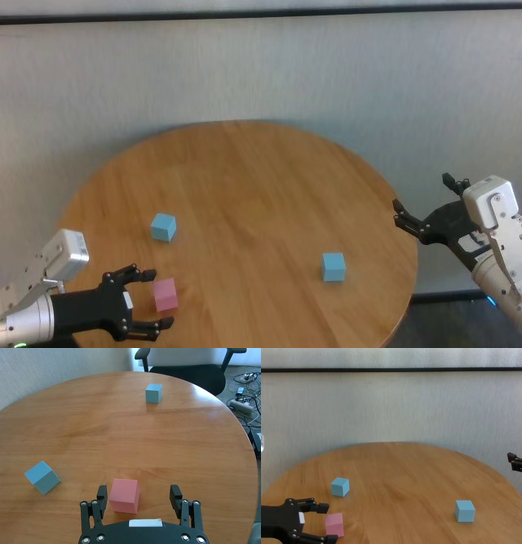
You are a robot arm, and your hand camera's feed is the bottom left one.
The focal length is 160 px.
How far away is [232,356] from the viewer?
1.055 meters

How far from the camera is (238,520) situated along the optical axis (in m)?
0.178

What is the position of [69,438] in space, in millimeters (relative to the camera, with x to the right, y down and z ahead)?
(-117, -17, 318)

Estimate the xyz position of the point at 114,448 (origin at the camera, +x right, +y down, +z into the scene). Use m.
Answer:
(-0.025, 0.000, 0.283)

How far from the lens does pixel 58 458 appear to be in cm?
28.5

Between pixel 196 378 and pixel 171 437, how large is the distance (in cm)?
102.4

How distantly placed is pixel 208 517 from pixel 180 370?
1.274 meters

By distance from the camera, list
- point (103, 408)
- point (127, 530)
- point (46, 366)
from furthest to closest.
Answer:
1. point (46, 366)
2. point (103, 408)
3. point (127, 530)

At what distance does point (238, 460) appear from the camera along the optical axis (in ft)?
0.757

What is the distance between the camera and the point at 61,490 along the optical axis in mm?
238

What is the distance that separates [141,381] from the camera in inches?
17.69

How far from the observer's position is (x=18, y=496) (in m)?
0.240

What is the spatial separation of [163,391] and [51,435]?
280 mm

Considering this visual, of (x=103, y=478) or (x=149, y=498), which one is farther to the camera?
(x=103, y=478)

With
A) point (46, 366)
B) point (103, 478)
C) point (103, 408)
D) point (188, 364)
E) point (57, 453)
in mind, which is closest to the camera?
point (103, 478)

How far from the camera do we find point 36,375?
530 millimetres

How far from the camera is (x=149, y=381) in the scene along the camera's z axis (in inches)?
17.37

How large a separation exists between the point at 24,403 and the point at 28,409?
52mm

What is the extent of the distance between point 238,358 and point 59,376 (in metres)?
1.270

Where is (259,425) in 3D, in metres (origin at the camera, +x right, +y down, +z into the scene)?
(1.077, -0.182, 1.300)

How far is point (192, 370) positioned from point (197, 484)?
123.3 cm

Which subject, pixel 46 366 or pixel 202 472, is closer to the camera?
pixel 202 472

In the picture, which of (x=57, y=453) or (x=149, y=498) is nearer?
(x=149, y=498)
